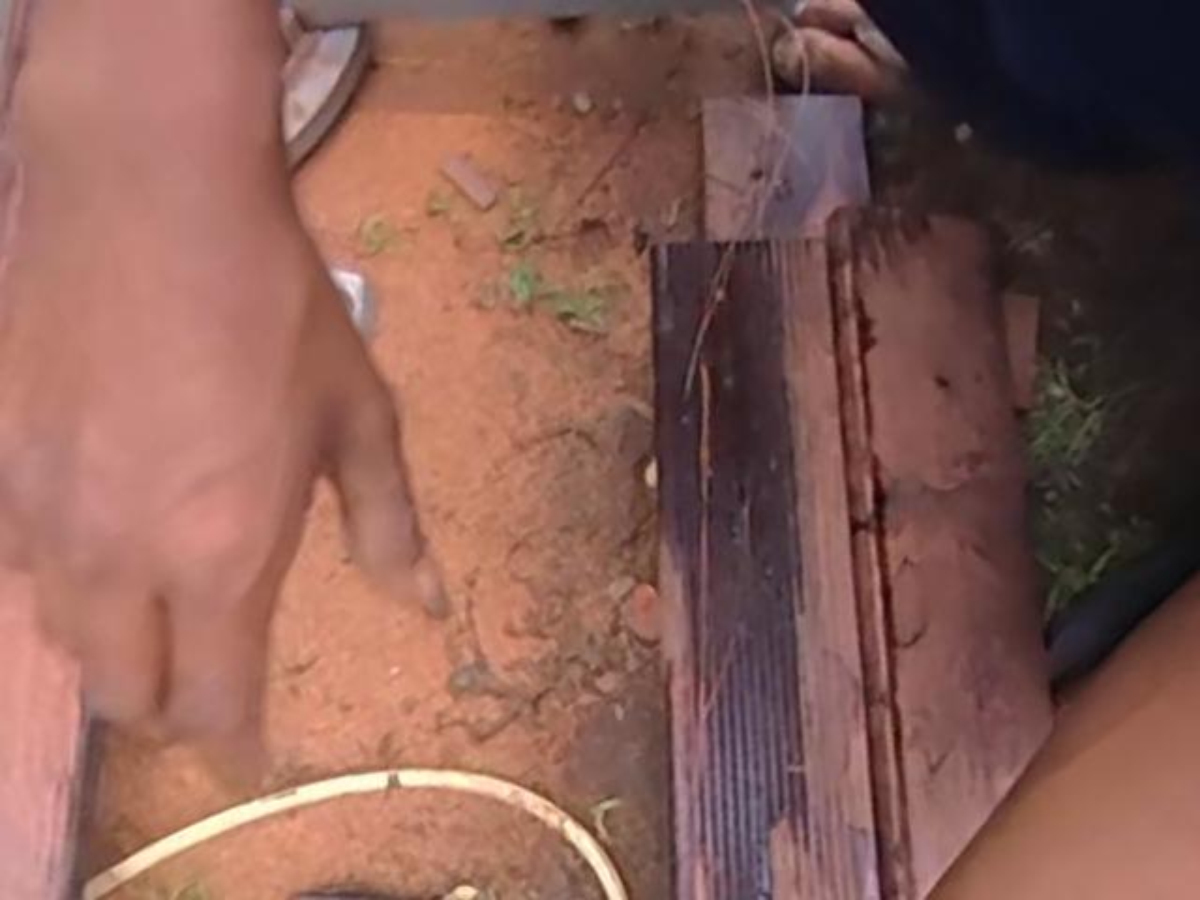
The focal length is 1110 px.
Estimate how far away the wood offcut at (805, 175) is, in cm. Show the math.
Edge pixels: (703, 168), (867, 168)
Real size ≈ 8.8 cm
Apparent size = 867 − 703 = 164 px
Distance = focal length × real size ÷ apparent size = 1110 × 8.8 ÷ 164 = 59.6 cm
